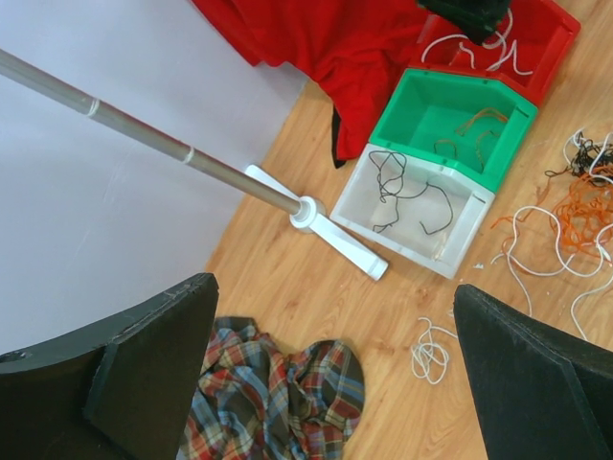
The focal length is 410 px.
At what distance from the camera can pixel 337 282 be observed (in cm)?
63.7

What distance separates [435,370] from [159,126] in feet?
1.807

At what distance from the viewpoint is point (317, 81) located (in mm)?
737

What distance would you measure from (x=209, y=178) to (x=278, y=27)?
0.286m

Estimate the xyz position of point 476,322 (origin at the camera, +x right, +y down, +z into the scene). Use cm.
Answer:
(5.0, 2.7, 11.8)

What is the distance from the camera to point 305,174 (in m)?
0.747

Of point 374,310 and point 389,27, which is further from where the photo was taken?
point 389,27

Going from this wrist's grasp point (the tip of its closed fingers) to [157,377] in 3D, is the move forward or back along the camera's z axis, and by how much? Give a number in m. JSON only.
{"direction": "back", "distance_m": 0.044}

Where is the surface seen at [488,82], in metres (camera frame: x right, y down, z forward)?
(0.223, -0.181, 0.493)

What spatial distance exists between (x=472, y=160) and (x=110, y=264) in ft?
1.965

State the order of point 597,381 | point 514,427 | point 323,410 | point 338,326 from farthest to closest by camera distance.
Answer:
1. point 338,326
2. point 323,410
3. point 514,427
4. point 597,381

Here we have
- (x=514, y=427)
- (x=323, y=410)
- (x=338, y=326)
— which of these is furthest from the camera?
(x=338, y=326)

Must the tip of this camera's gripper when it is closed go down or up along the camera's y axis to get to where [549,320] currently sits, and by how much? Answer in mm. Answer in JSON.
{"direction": "down", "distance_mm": 83}

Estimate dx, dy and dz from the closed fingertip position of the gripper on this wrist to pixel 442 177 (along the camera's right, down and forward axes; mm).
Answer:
(161, -86, 362)

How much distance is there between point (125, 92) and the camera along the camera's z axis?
629 mm

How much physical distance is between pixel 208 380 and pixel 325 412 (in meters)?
0.189

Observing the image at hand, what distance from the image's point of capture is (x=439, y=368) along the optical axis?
0.506m

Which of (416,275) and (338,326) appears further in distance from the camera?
(338,326)

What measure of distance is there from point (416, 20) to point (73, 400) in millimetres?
690

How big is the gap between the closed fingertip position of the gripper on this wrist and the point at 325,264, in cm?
51.5

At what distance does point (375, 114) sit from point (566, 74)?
27.1 cm

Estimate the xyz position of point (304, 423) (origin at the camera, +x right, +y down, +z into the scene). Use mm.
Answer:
(-2, 259, 551)

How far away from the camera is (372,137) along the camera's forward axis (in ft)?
1.897

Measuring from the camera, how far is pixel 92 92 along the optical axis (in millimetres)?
603

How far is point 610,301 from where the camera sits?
0.416 metres

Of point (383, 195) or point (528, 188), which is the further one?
point (383, 195)

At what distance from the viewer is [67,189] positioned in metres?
0.630
